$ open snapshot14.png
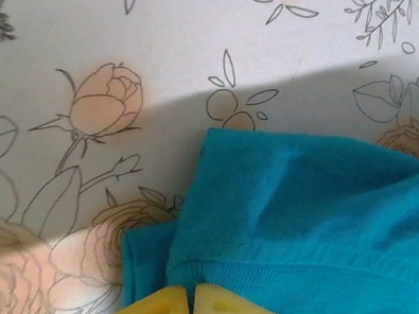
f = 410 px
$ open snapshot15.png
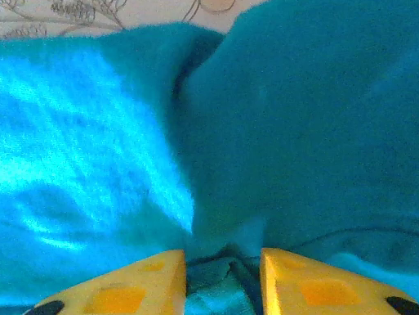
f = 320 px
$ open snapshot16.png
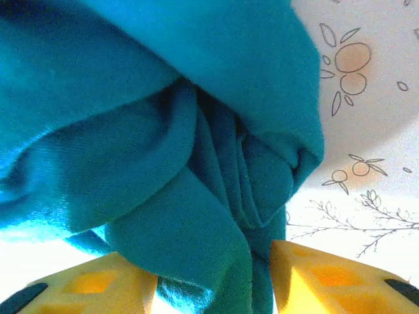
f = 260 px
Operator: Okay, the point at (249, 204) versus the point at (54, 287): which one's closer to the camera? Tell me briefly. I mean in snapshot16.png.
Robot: That would be the point at (54, 287).
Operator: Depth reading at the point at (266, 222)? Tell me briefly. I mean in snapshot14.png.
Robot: Looks like 110 millimeters.
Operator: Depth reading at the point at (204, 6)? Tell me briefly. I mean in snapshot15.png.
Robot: Looks like 93 millimeters.
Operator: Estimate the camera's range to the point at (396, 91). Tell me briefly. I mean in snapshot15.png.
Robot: Maybe 88 millimeters.
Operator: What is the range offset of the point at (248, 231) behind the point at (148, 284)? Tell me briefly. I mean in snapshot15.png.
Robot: Something like 27 millimeters.
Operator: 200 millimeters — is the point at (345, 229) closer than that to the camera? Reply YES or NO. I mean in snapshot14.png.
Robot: YES
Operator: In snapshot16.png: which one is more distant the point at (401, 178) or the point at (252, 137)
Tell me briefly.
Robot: It would be the point at (401, 178).
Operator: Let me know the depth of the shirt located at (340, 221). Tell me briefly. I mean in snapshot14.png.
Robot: Roughly 116 millimeters.
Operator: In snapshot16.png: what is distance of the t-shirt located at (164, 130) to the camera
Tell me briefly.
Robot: I'd say 67 millimeters.
